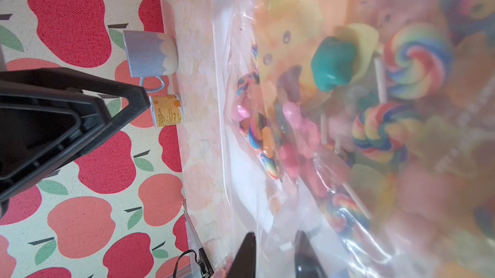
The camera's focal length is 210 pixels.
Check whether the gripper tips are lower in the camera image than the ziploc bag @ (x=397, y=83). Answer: Yes.
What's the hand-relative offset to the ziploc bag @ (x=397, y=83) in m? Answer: It needs 0.05 m right, 0.06 m up and 0.02 m forward.
